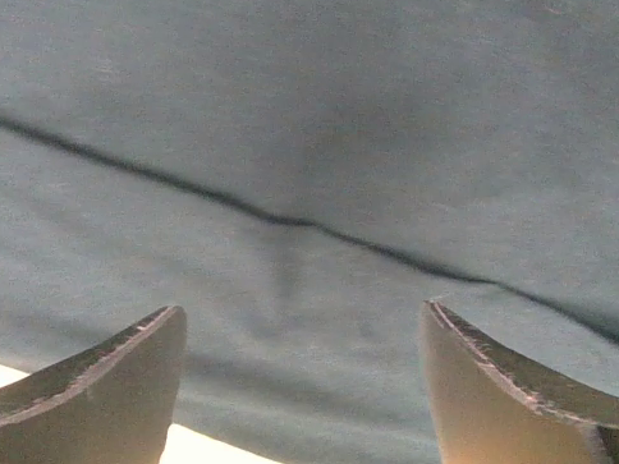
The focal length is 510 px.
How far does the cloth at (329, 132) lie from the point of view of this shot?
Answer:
Roughly 16.7cm
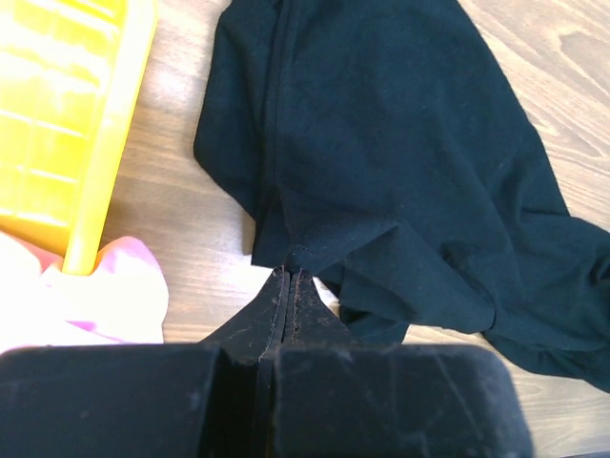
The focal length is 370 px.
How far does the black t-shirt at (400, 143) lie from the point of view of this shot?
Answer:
Roughly 28.7cm
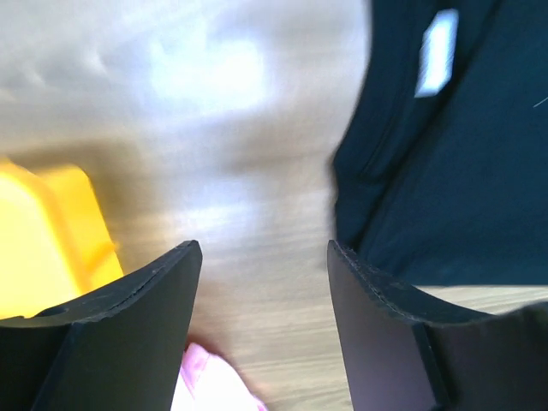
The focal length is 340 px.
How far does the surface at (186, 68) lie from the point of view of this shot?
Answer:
Roughly 17.8cm
